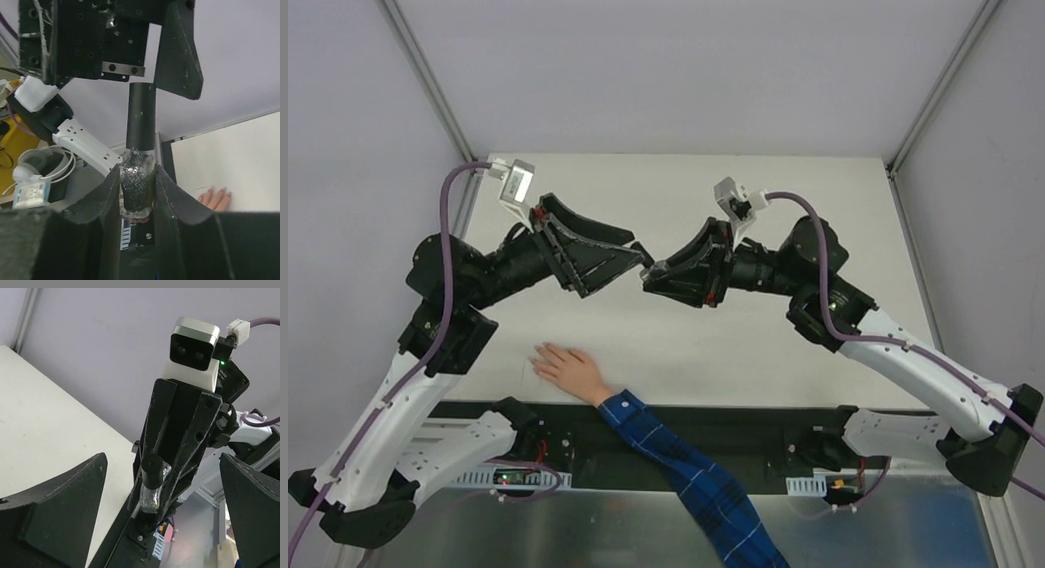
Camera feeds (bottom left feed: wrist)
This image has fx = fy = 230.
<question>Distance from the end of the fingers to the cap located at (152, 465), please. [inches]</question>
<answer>0.3 inches</answer>
